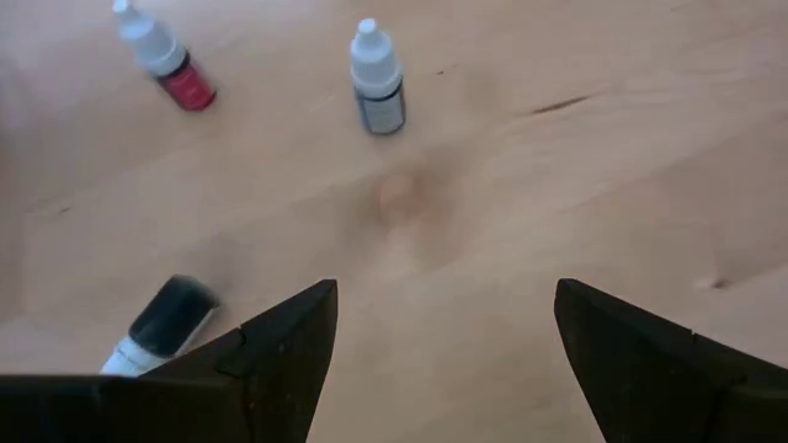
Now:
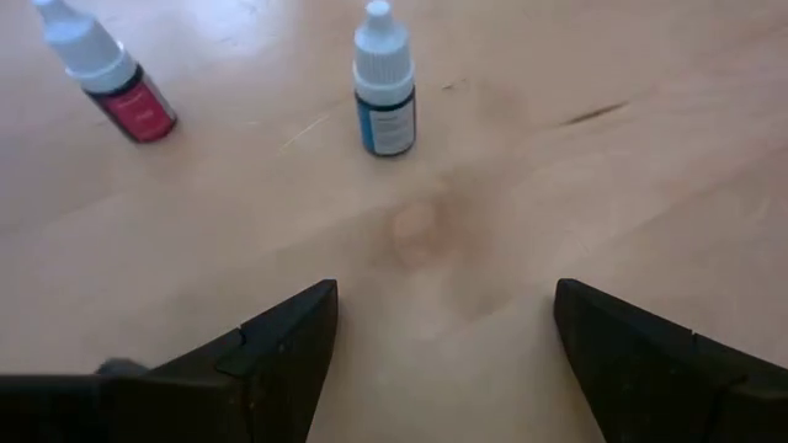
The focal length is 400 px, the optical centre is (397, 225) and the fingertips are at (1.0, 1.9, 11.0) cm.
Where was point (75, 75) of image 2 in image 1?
[141, 63]
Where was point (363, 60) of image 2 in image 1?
[357, 65]
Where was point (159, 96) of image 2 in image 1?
[203, 74]
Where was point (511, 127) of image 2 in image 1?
[488, 112]
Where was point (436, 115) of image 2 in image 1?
[426, 98]
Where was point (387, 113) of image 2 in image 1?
[378, 103]
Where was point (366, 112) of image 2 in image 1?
[362, 101]
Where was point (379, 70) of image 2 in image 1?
[370, 73]
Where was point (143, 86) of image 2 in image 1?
[190, 68]
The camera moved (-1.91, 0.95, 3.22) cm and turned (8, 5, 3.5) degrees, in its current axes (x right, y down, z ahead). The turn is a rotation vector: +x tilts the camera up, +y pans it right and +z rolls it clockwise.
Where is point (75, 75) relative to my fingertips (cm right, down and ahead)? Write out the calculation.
Match in image 1: (141, 63)
Lens distortion: small
Corrected for the turn = (141, 63) rotated by (-8, -5, -3.5) degrees = (94, 134)
Shift in y = 134 - 75 = 59 px
Pixels from centre = 134 - 225 = -91 px
Depth = (focal length × move down - pixels from centre × move ahead) / shift = (400 × 0.95 - (-91) × 3.22) / 59 = (380 - (-293.02)) / 59 = 673.02 / 59 = 11.4 cm
Right of the camera = (x - centre x) × depth / focal length = (75 - 397) × 11.4 / 400 = -9.2 cm
Down from the camera = (y - centre y) × depth / focal length = (75 - 225) × 11.4 / 400 = -4.3 cm
From the fingertips = (right, down, depth) - fingertips = (-9.2, -4.3, 11.4) - (1.0, 1.9, 11.0) = (-10.2, -6.2, 0.4) cm
Between the fingers? no
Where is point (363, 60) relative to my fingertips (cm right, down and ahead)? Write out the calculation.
Match in image 1: (357, 65)
Lens distortion: small
Corrected for the turn = (357, 65) rotated by (-8, -5, -3.5) degrees = (316, 129)
Shift in y = 129 - 60 = 69 px
Pixels from centre = 129 - 225 = -96 px
Depth = (focal length × move down - pixels from centre × move ahead) / shift = (400 × 0.95 - (-96) × 3.22) / 69 = (380 - (-309.12)) / 69 = 689.12 / 69 = 10.0 cm
Right of the camera = (x - centre x) × depth / focal length = (363 - 397) × 10.0 / 400 = -0.8 cm
Down from the camera = (y - centre y) × depth / focal length = (60 - 225) × 10.0 / 400 = -4.1 cm
From the fingertips = (right, down, depth) - fingertips = (-0.8, -4.1, 10.0) - (1.0, 1.9, 11.0) = (-1.8, -6.0, -1.0) cm
Between the fingers? no
